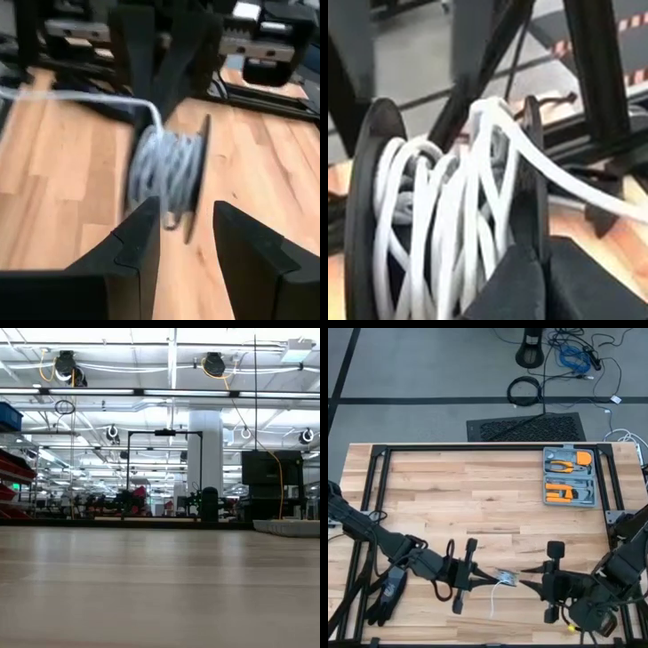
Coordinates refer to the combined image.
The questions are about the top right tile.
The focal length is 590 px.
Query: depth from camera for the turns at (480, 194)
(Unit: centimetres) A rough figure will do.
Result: 12
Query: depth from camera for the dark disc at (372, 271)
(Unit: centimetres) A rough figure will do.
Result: 12
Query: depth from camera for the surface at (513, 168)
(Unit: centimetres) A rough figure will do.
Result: 12
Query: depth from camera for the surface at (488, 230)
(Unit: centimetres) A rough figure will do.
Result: 11
